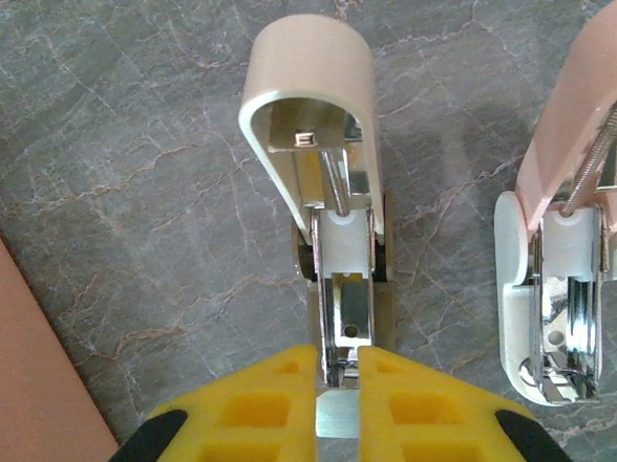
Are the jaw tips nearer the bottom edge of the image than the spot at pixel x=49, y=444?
No.

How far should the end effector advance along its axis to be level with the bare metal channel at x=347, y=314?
2.5 centimetres from the fingertips.

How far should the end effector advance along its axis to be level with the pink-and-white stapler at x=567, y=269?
2.1 centimetres from the fingertips.

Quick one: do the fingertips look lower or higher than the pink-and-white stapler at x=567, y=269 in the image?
The fingertips are lower in the image.

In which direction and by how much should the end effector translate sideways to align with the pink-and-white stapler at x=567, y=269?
Something like 5.9 centimetres to the right.

